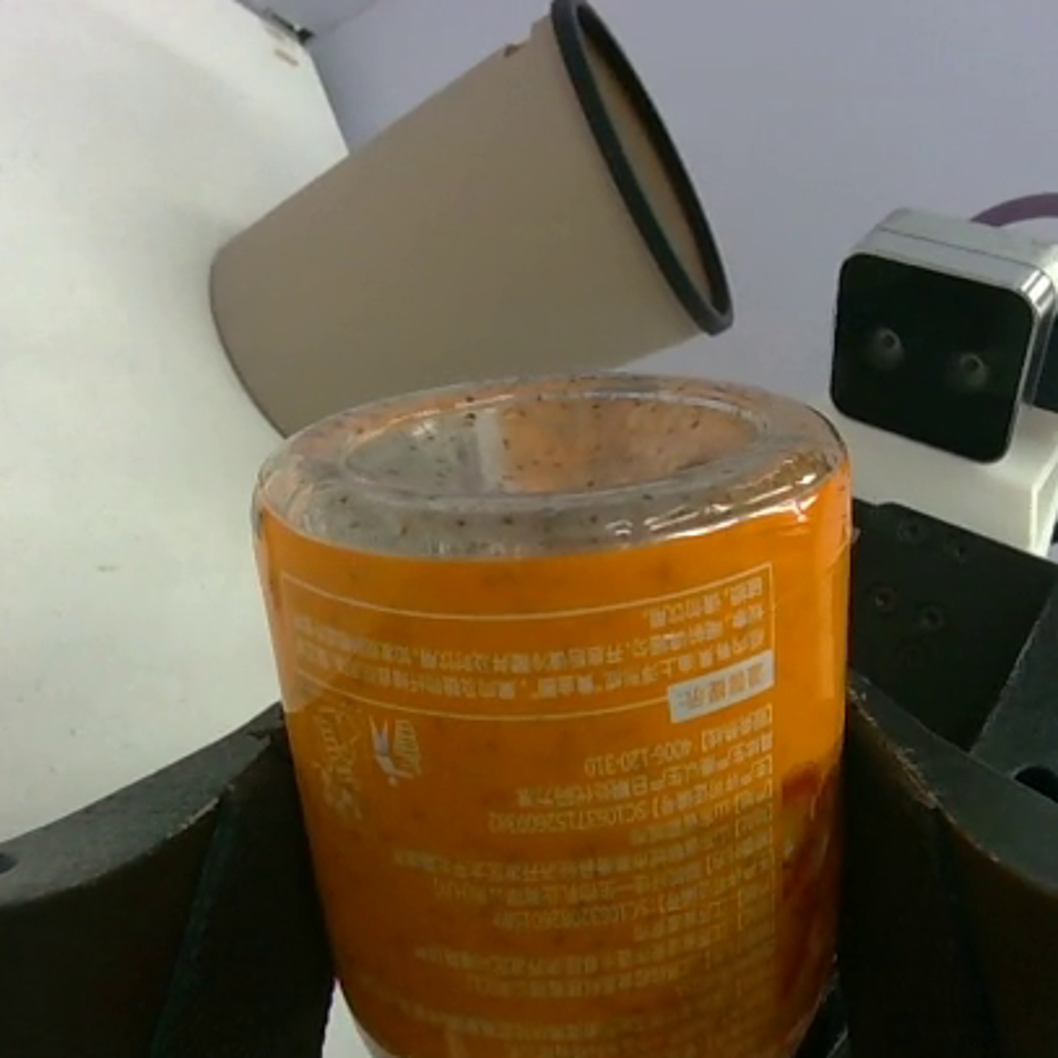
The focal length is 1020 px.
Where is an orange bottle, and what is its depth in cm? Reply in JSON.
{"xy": [562, 791], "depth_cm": 9.1}
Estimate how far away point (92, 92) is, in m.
0.533
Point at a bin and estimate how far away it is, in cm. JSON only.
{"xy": [445, 232], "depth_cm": 50.7}
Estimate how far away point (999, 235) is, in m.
0.204
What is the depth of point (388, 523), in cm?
9.0
